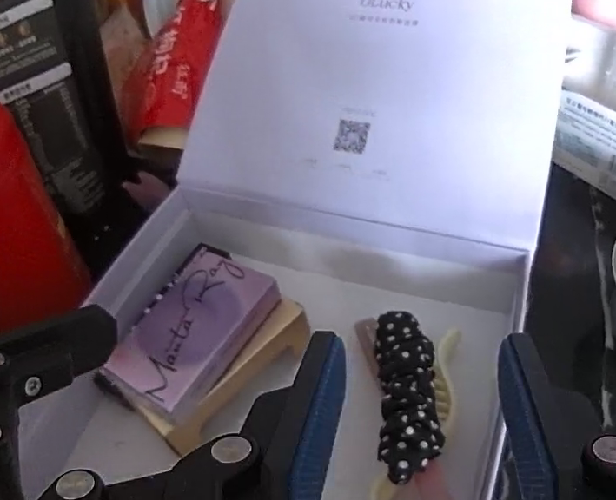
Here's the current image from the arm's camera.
From the viewpoint of this photo, the surface at (x=160, y=222) is three hundred thirty millimetres away.
Along the camera's viewing axis, the surface at (x=400, y=219) is two hundred eighty-eight millimetres out.
The surface at (x=210, y=457) has a depth from the camera of seventy-eight millimetres.
